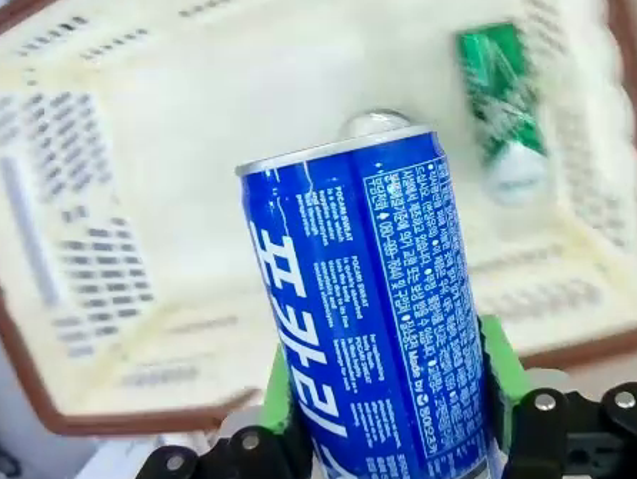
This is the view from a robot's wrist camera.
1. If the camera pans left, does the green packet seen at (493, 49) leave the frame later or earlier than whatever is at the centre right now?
Earlier.
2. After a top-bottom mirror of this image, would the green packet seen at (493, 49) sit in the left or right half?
Right.
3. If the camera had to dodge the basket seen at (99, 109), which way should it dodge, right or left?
Right.
